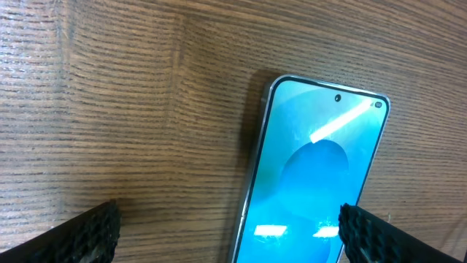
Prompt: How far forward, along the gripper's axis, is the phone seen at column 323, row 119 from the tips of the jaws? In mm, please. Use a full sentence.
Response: Only counting the approach direction, the phone seen at column 323, row 119 is forward of the fingertip plane by 31 mm.

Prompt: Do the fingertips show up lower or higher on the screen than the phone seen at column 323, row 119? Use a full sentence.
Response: The fingertips are lower in the image.

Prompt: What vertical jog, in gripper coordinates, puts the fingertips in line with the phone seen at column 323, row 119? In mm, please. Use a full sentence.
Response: The TCP, moving up or down in the gripper's frame to center on the phone seen at column 323, row 119, needs to go 29 mm up.

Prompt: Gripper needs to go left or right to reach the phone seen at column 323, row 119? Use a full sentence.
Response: To line up with the phone seen at column 323, row 119, the gripper must shift right.

